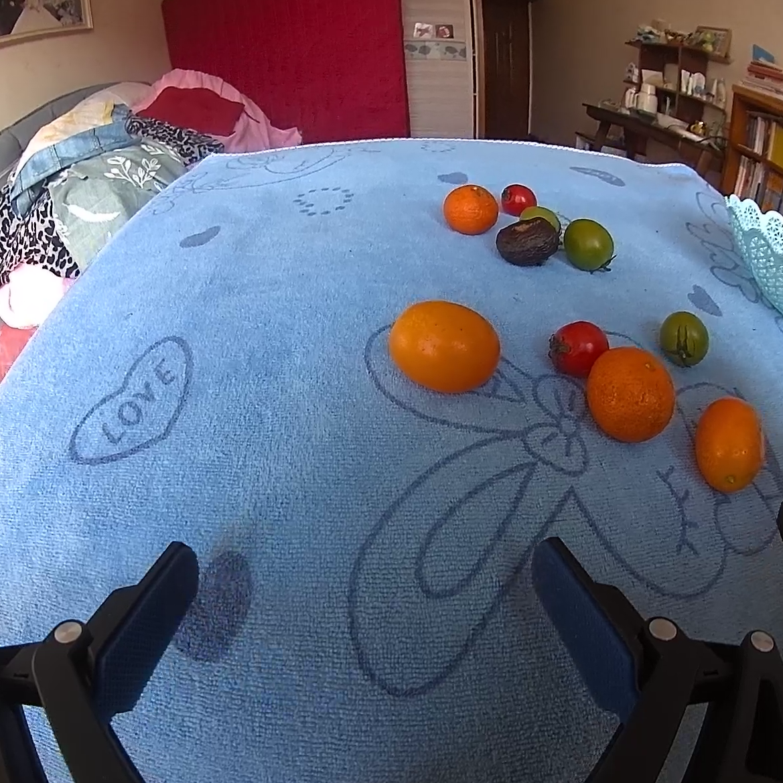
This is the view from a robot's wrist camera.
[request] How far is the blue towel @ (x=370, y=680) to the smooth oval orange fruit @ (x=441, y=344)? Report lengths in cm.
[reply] 11.6 cm
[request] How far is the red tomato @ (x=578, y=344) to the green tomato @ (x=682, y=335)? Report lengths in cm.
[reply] 7.1 cm
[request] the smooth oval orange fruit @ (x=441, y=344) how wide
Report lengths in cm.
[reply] 4.3 cm
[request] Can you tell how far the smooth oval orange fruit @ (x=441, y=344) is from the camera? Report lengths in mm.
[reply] 150 mm
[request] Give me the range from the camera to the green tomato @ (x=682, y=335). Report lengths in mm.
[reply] 161 mm
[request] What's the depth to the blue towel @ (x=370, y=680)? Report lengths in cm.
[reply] 10.2 cm
